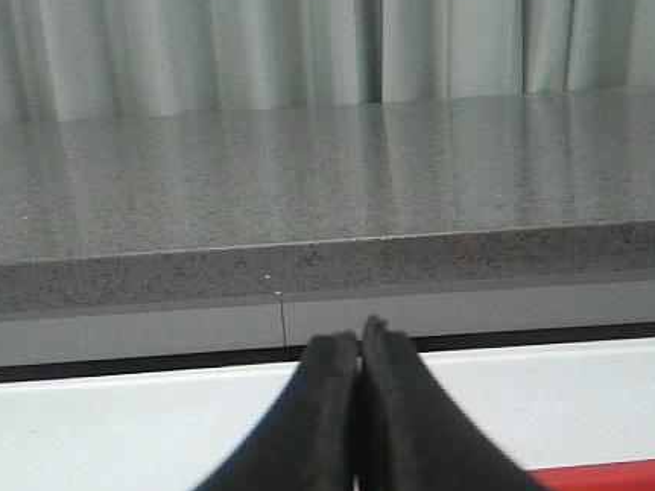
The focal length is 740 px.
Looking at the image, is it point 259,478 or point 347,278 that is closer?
point 259,478

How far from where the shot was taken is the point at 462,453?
0.256 feet

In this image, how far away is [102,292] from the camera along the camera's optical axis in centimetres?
56.1

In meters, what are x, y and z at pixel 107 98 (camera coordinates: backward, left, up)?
(-1.059, 0.310, 0.208)

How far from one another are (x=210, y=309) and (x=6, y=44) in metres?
0.672

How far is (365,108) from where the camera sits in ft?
3.365

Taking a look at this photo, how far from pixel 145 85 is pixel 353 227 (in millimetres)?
585

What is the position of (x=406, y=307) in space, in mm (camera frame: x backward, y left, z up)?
(-575, -61, -48)

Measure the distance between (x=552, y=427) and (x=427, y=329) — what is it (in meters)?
0.138

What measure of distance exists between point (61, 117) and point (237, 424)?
27.54 inches

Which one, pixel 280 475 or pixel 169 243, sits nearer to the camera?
pixel 280 475

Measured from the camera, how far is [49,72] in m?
1.043

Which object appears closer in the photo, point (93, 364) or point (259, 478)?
point (259, 478)

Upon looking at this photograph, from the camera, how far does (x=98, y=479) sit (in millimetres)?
463

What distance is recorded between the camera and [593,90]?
40.10 inches

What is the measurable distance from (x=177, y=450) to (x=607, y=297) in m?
0.333

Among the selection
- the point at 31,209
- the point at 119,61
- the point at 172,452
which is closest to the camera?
the point at 172,452

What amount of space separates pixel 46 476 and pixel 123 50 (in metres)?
0.706

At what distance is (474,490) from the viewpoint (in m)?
0.070

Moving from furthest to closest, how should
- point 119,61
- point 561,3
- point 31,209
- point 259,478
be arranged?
point 119,61
point 561,3
point 31,209
point 259,478

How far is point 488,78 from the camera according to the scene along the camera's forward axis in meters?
1.001

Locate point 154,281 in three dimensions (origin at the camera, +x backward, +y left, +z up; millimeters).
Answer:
(-557, 127, -27)

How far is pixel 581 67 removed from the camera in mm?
1001
